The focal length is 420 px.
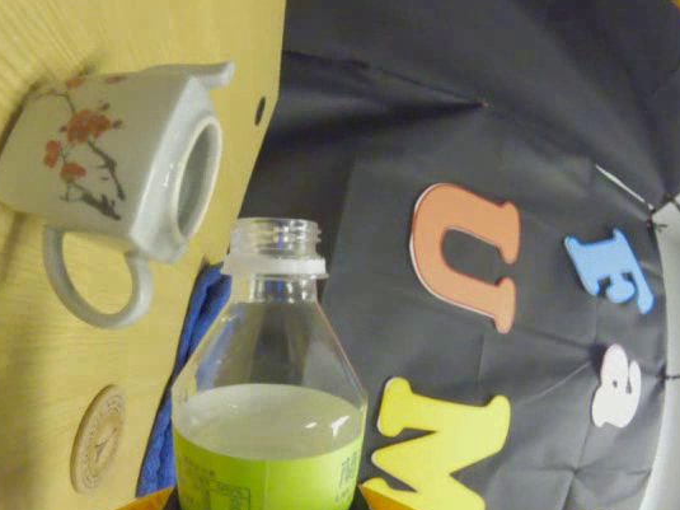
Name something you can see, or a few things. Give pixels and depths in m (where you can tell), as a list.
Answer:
- round coaster (101, 438)
- teapot (112, 172): 0.089 m
- water bottle (268, 444)

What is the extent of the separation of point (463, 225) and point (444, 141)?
252 millimetres

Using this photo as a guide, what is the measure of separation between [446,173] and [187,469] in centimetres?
92.9

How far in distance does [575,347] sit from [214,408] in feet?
3.436

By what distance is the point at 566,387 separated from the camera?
844mm

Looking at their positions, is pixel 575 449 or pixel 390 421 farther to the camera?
pixel 575 449

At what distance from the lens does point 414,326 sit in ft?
2.506

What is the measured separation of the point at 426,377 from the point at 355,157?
53.2 cm

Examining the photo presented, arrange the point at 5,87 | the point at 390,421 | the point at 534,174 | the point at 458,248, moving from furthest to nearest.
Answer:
1. the point at 534,174
2. the point at 458,248
3. the point at 390,421
4. the point at 5,87

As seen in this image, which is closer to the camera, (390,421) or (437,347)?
(390,421)

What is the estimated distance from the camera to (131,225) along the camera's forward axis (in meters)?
0.090

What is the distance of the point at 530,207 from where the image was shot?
999 mm

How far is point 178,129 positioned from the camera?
9.7cm

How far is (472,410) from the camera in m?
0.734

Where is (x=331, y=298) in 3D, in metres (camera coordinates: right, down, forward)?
(-0.015, 0.088, 0.729)

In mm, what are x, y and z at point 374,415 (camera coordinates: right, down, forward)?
(69, 317, 670)

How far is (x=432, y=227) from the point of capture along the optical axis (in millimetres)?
865

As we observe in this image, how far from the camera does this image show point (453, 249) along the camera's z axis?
863 mm
